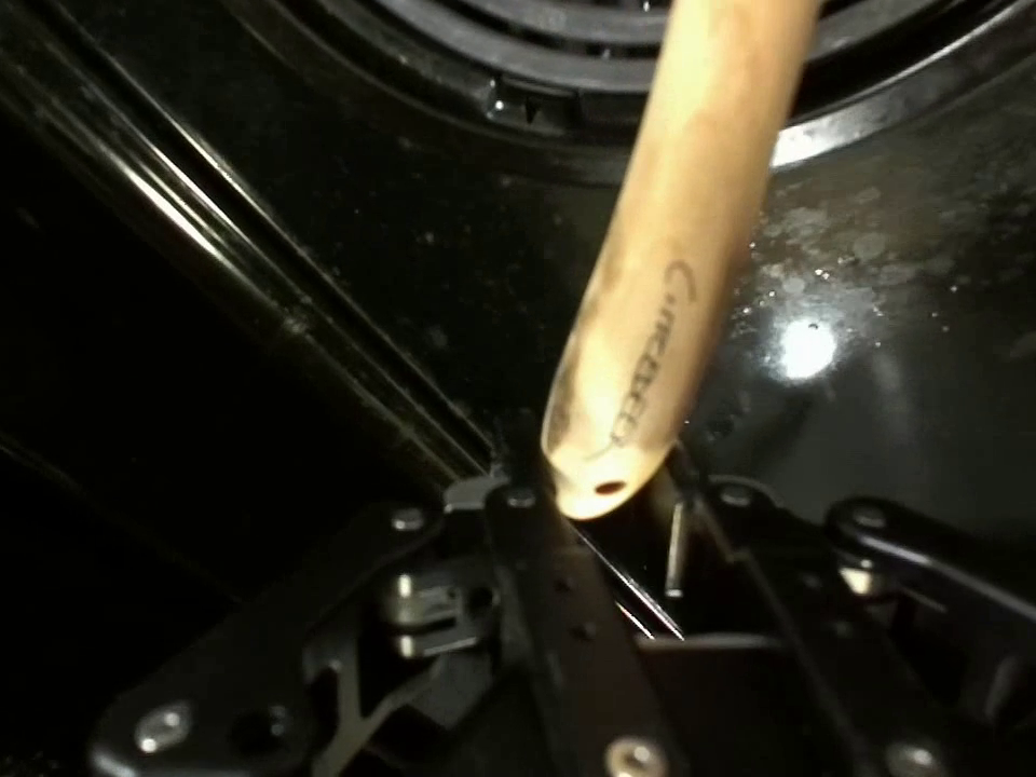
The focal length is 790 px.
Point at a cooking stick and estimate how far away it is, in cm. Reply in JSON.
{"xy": [625, 427], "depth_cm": 14.2}
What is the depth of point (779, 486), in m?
0.293
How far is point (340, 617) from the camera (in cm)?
9.9
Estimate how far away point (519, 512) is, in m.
0.124
